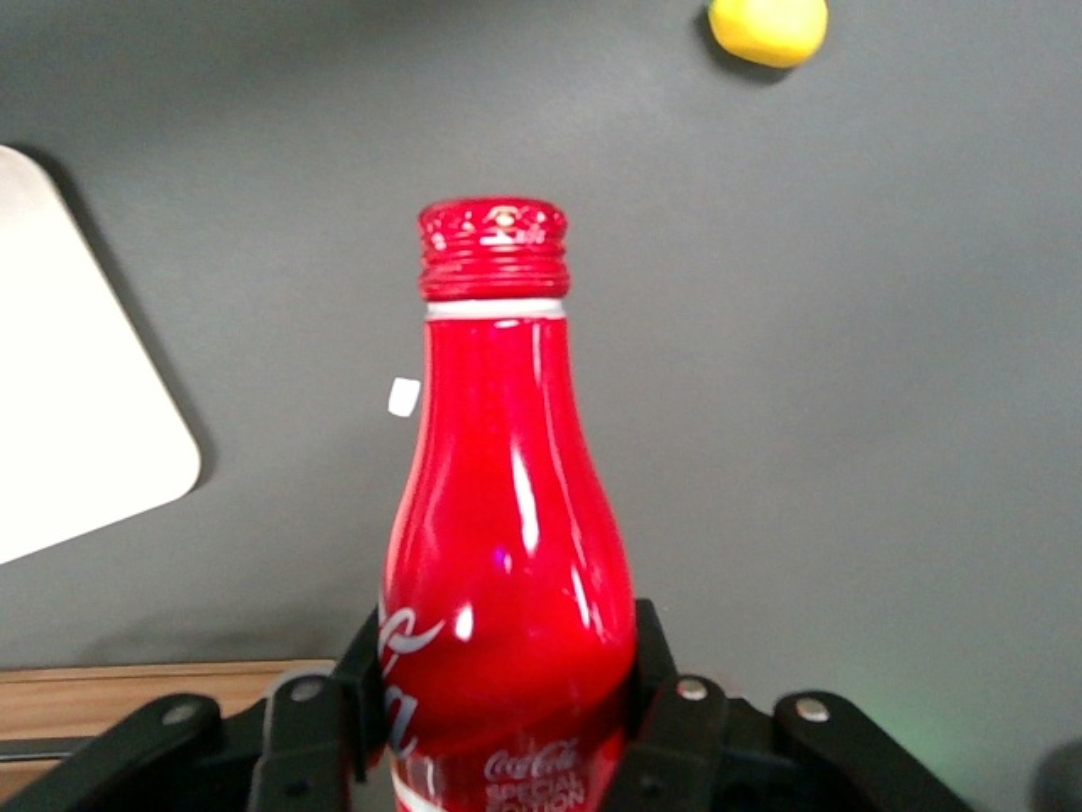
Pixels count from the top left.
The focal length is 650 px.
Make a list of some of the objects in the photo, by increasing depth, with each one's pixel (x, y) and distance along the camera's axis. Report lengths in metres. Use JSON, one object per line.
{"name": "wooden board", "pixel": [65, 702], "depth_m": 0.476}
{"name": "white board", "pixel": [92, 437], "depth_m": 0.478}
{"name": "small white square", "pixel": [404, 393], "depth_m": 0.499}

